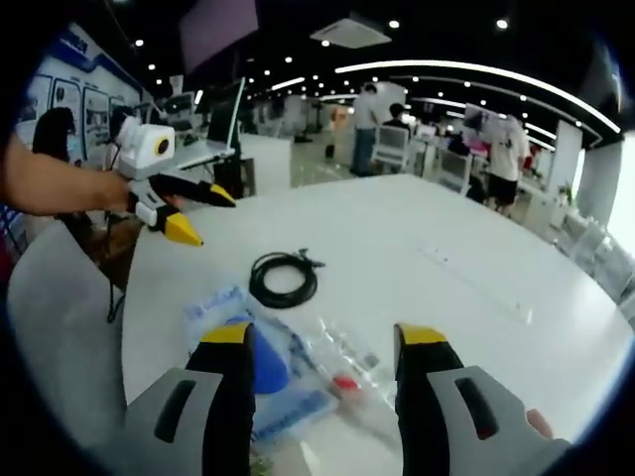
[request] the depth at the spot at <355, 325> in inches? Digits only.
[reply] 10.2
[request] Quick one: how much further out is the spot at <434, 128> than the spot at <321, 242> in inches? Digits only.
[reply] 89.5
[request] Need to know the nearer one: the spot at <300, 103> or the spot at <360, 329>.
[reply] spot at <360, 329>
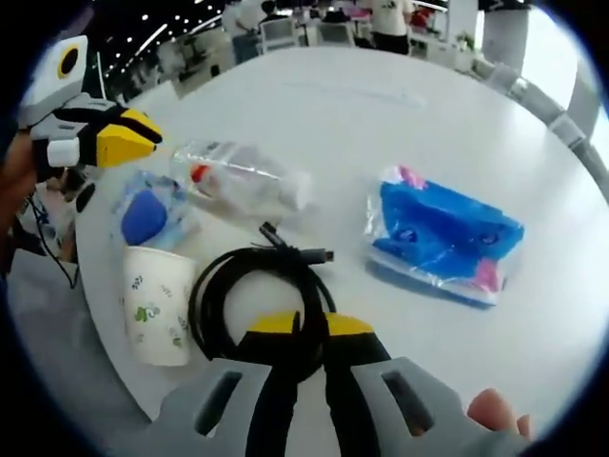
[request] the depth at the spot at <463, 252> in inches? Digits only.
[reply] 5.0
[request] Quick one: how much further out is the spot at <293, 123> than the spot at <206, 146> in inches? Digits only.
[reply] 3.6
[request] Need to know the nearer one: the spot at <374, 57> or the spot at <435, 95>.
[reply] spot at <435, 95>
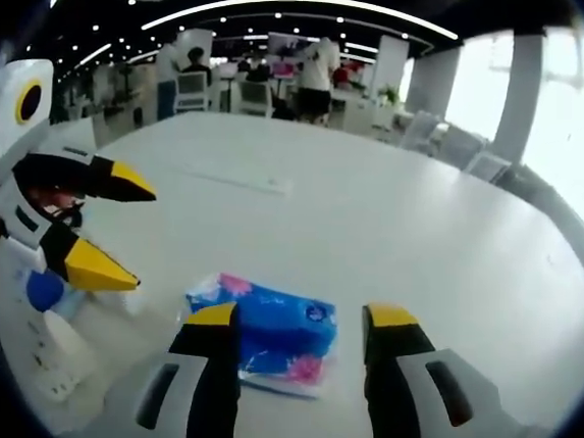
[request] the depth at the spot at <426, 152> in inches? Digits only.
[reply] 75.4
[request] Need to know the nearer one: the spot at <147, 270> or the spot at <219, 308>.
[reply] spot at <219, 308>
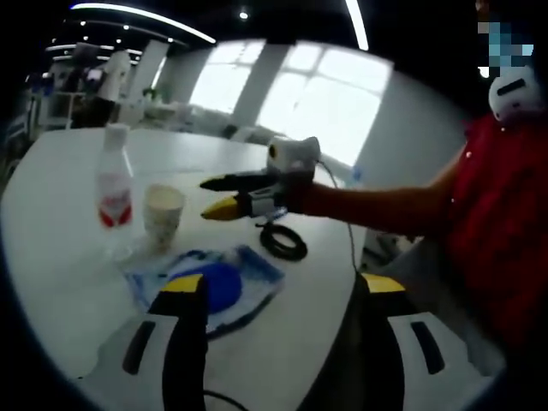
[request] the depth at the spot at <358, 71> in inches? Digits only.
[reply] 78.1
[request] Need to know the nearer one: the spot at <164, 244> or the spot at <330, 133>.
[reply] spot at <164, 244>
